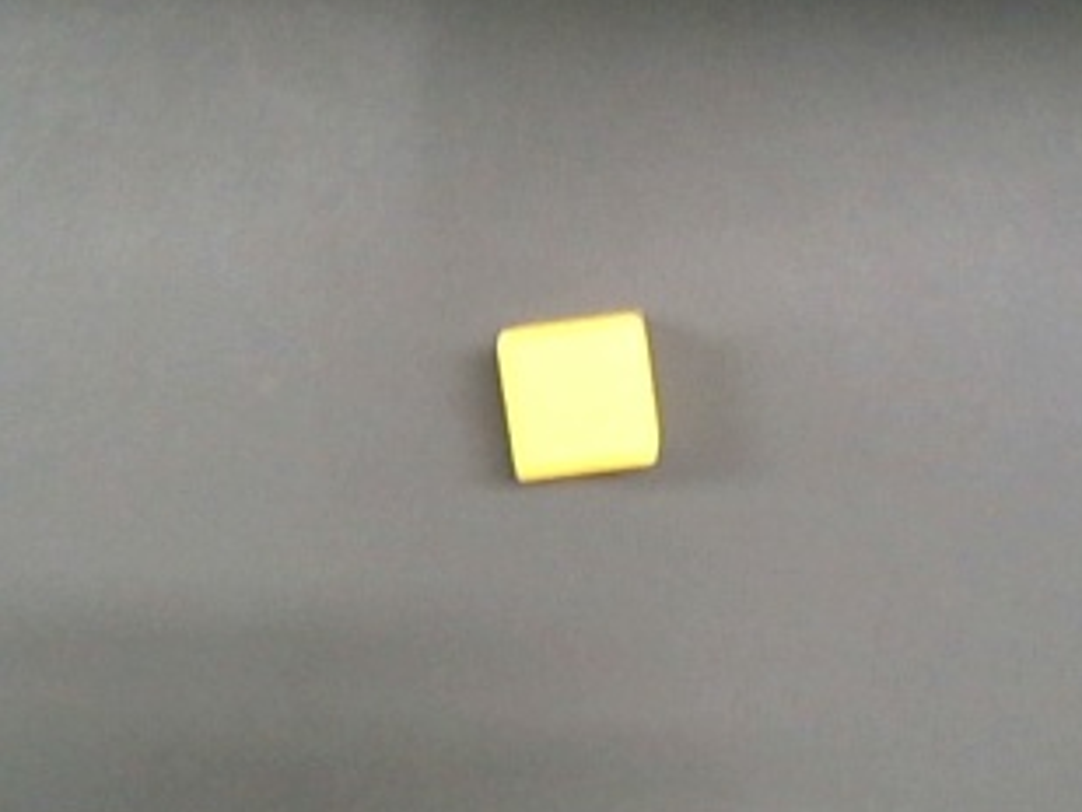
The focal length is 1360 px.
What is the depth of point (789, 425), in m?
0.512
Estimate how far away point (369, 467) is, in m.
0.518
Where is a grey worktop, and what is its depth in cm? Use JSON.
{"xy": [19, 89], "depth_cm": 51.0}
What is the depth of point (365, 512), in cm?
52.0
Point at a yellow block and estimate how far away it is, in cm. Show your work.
Pixel: (579, 397)
Edge pixels: (570, 315), (590, 478)
Size in the image = sqrt((590 - 570)**2 + (478 - 315)**2) = 164 px
True size ~ 5.7 cm
Distance from the camera = focal length * true size / size in the image = 1360 * 5.7 / 164 = 47.3 cm
